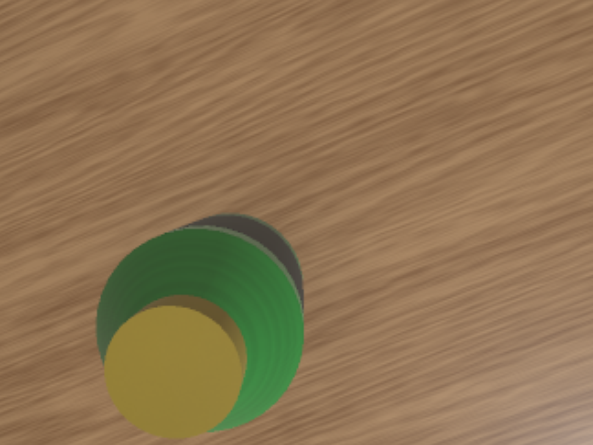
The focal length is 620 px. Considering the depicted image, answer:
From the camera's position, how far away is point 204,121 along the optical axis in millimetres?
241

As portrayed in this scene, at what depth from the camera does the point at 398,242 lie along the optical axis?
0.243 m

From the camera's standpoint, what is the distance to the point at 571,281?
244 mm

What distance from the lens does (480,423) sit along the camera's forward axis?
0.248 m

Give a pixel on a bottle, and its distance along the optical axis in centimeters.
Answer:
(200, 326), 12.8 centimeters

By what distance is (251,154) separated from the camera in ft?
0.793

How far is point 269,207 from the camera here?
0.243 m

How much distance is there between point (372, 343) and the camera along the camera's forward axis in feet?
0.807
